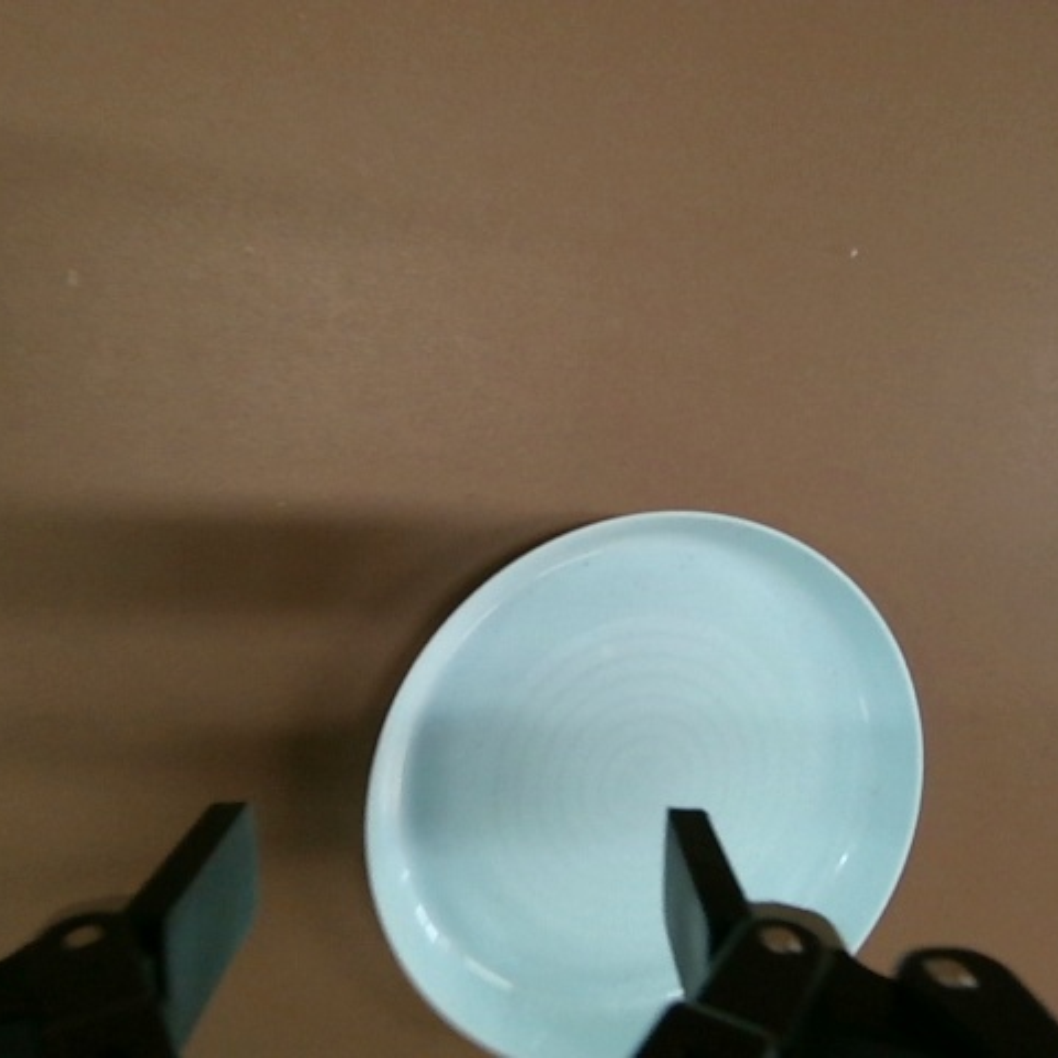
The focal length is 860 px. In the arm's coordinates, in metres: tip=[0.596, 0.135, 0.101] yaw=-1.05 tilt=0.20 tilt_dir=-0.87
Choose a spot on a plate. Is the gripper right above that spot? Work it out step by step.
Plate: pixel (662, 660)
Going straight down, the gripper lands at: (420, 704)
Gap right in the picture ≈ 0.078 m
Gap up in the picture ≈ 0.008 m
Picture right, in the arm's axes = (cos(yaw), sin(yaw)) = (cos(-1.05), sin(-1.05)) = (0.498, -0.867)
Picture up, in the arm's axes = (-sin(yaw), cos(yaw)) = (0.867, 0.498)
Move = gap right × picture right + gap up × picture up = 0.078 × (0.498, -0.867) + 0.008 × (0.867, 0.498) = (0.046, -0.064) m
Target = tip + move = (0.596, 0.135) + (0.046, -0.064) = (0.642, 0.071) m
Length of the move = √(0.046² + (-0.064)²) = 0.079 m
Lined up (within 0.02 m)? 0.079 ≥ 0.02, so no
